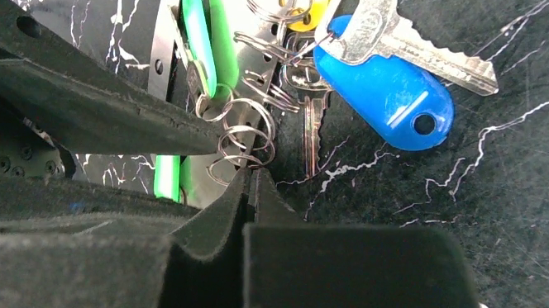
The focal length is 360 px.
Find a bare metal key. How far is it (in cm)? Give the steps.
Position in the image: (380, 34)
Edges: (328, 5), (498, 89)
Span in pixels = √((498 - 328)² + (89 - 5)²) = 190 px
Physical span ≈ 5.4 cm
Distance from the camera = focal length · physical span / span in pixels = 360 · 5.4 / 190 = 10.2 cm
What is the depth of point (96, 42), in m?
0.225
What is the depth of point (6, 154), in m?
0.134
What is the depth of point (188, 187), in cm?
18.9
